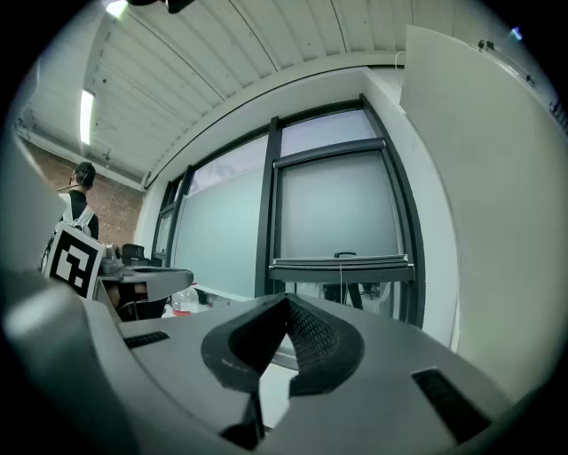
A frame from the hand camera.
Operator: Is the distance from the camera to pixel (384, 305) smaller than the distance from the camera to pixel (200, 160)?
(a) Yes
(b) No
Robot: (a) Yes
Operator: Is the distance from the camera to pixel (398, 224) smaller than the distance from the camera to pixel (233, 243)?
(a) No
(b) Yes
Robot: (b) Yes
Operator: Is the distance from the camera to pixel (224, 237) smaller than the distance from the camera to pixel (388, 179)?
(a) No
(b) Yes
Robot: (a) No
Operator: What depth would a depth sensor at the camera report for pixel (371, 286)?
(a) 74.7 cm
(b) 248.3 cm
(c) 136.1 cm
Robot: (a) 74.7 cm
